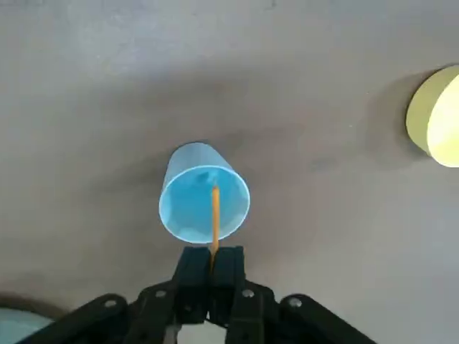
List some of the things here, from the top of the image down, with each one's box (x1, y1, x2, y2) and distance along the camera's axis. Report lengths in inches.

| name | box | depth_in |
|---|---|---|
| yellow cup | [406, 65, 459, 167] | 11.2 |
| blue cup | [158, 143, 250, 244] | 10.8 |

